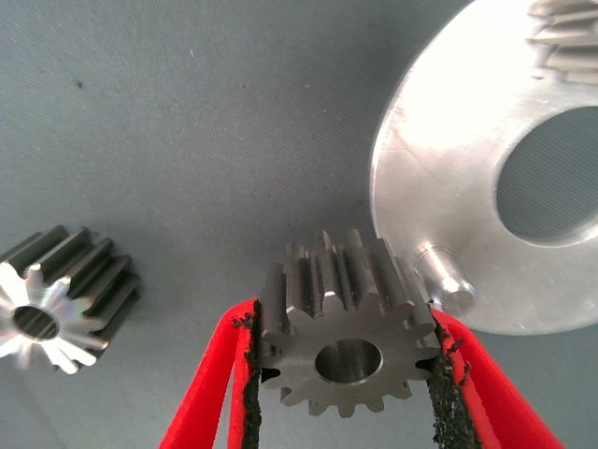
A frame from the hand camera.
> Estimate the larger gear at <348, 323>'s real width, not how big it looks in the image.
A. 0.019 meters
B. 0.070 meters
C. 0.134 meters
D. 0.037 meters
D
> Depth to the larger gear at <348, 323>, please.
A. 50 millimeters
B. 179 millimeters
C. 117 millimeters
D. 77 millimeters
D
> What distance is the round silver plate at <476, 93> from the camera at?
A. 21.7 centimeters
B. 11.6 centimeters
B
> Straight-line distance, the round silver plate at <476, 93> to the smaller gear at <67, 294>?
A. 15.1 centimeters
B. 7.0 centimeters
A
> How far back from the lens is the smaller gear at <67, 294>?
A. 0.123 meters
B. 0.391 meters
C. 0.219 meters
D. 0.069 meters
A
